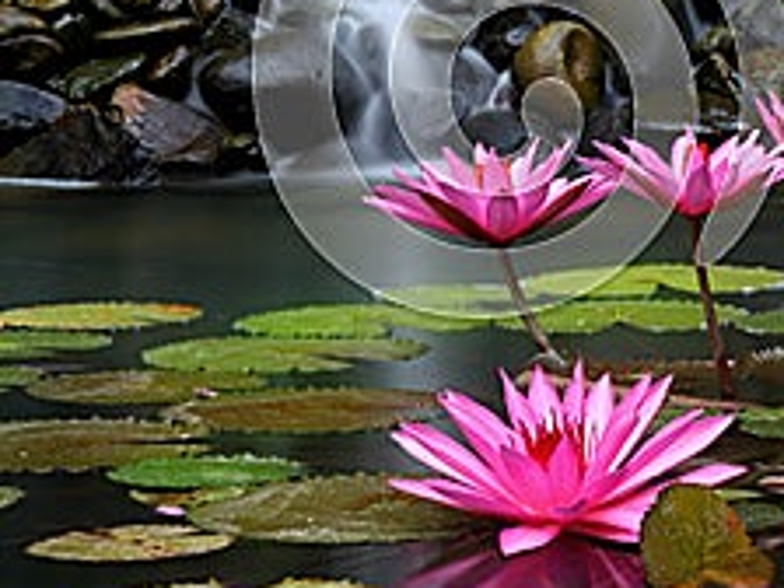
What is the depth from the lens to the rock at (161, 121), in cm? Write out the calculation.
Edge pixels: (110, 100), (225, 146)
Real size across the line of sight: about 20.0 cm
Size in pixels = sqrt((225 - 110)^2 + (146 - 100)^2) = 124 px
Focal length: about 3910 px
Depth = focal length * real size / size in pixels = 3910 * 20.0 / 124 = 630.6 cm
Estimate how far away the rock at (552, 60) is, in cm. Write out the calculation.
Edge pixels: (511, 66), (605, 66)
Real size across the line of sight: about 15.8 cm
Size in pixels = 605 - 511 = 94 px
Depth = focal length * real size / size in pixels = 3910 * 15.8 / 94 = 657.2 cm
